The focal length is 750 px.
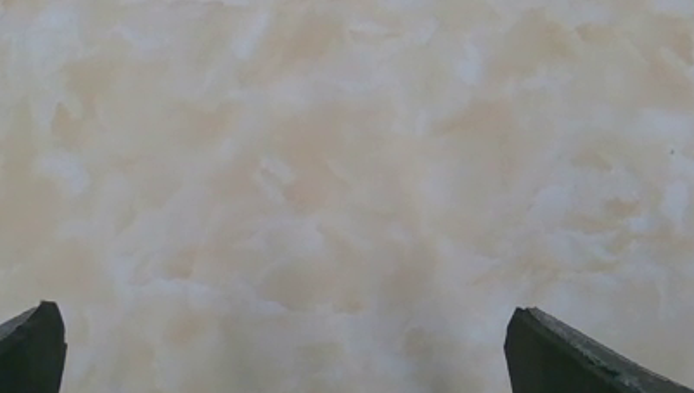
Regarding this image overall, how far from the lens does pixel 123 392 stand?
0.23m

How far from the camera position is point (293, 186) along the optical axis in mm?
257

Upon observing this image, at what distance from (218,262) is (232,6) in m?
0.11

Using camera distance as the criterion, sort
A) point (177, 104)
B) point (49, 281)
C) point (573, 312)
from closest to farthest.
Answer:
1. point (573, 312)
2. point (49, 281)
3. point (177, 104)

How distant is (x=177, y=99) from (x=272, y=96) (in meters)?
0.04

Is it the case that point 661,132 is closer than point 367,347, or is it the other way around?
point 367,347

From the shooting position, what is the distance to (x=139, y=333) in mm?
238

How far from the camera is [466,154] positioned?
0.26 m

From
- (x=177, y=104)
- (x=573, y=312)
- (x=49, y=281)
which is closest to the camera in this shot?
(x=573, y=312)

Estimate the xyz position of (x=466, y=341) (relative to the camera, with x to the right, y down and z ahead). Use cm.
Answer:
(3.6, 4.4, 22.7)

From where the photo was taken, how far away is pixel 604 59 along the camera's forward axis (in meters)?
0.27

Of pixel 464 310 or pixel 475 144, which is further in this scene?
pixel 475 144

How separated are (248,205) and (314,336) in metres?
0.05

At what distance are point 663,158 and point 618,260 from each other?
0.04m

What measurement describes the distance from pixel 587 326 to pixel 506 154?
6.3cm

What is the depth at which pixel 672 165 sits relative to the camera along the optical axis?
246 mm

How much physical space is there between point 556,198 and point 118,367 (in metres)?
0.15

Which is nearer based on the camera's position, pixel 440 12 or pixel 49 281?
pixel 49 281

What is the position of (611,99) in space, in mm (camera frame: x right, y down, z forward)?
(89, -33, 260)

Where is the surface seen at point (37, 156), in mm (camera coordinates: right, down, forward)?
(-116, -15, 274)

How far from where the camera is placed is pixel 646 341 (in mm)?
222

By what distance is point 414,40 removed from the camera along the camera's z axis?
0.28 metres

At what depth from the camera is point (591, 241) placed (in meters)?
0.24
